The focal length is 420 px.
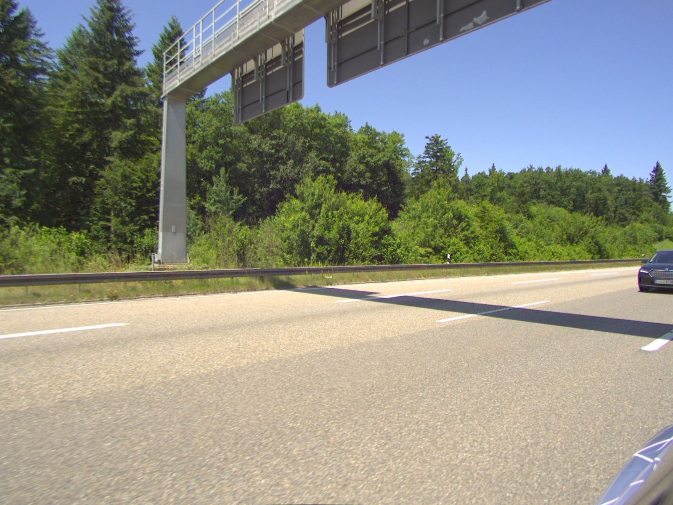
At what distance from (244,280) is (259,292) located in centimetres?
178

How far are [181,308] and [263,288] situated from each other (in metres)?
5.77

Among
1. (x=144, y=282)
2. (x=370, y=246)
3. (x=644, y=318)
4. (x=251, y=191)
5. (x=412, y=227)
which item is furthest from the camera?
(x=251, y=191)

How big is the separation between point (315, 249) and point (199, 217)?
19.7m

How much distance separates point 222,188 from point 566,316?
121 feet

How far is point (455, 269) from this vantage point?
85.7 feet

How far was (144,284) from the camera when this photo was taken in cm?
1367

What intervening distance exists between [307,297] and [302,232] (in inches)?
445

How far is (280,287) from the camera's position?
16539 mm

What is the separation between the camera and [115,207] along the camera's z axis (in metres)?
37.8

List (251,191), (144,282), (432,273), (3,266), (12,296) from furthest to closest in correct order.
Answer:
(251,191)
(432,273)
(3,266)
(144,282)
(12,296)

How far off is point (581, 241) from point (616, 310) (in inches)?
1963

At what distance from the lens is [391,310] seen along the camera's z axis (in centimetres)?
1041

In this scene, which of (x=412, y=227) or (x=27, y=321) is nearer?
(x=27, y=321)

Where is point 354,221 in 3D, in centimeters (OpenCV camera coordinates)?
(118, -194, 2736)

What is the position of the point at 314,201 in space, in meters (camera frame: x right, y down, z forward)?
(-1.30, -2.92, 24.86)

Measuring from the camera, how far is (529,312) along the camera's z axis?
33.8 ft

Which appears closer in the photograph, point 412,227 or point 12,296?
point 12,296

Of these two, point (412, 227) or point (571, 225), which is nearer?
point (412, 227)

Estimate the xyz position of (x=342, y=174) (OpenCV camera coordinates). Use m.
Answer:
(0.74, -10.30, 56.91)

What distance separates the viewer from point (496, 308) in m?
11.0

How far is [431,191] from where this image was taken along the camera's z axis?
112 ft

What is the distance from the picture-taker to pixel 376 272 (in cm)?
2118
